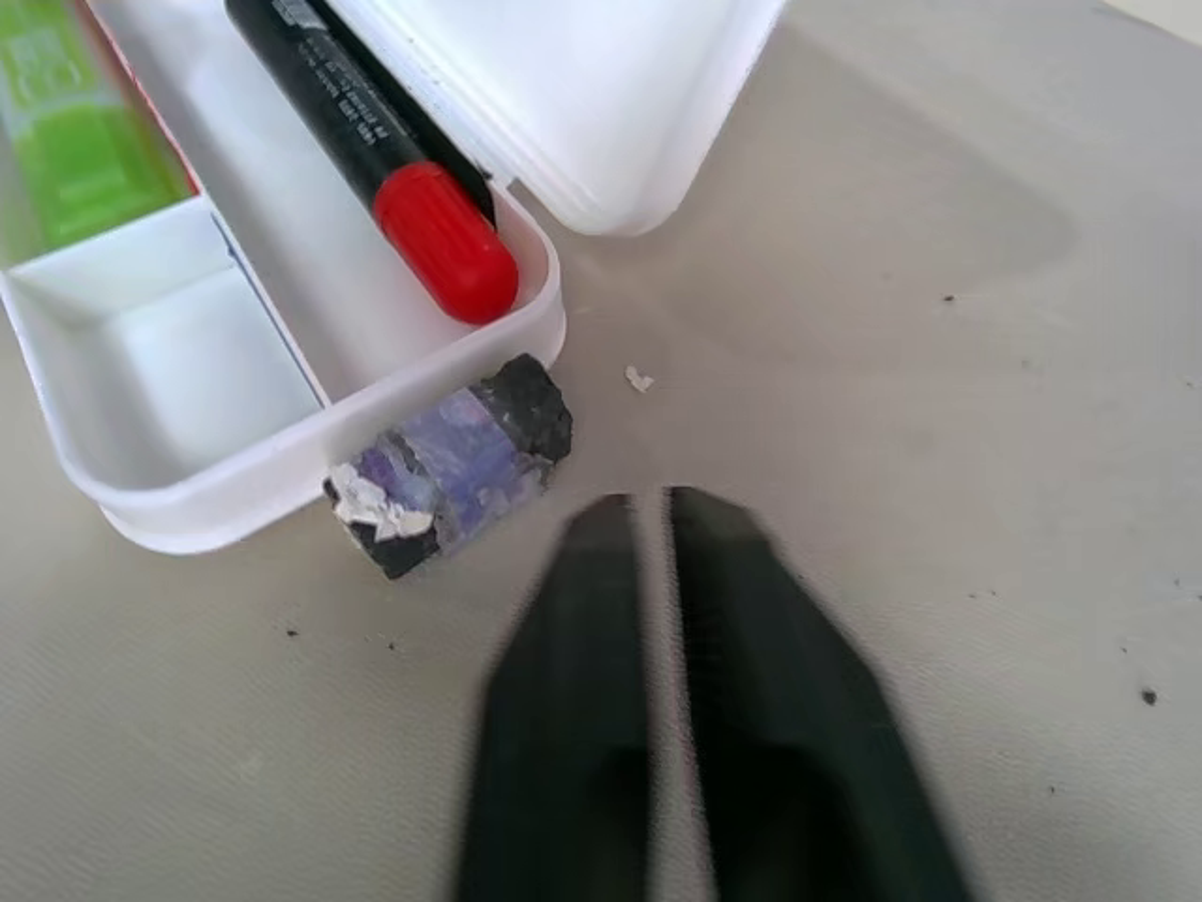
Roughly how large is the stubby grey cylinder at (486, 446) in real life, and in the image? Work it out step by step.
Actual span ~ 3.7 cm
Edge pixels: (353, 537), (561, 395)
Span in the image = sqrt((561 - 353)**2 + (537 - 395)**2) = 252 px
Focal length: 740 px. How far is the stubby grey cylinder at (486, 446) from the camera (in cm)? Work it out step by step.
Depth = focal length * actual span / span in the image = 740 * 3.7 / 252 = 10.9 cm
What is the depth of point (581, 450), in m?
0.13
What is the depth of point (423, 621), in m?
0.11
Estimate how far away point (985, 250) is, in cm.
15.1
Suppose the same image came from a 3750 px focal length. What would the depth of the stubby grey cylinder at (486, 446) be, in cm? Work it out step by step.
Depth = focal length * actual span / span in the image = 3750 * 3.7 / 252 = 55.1 cm
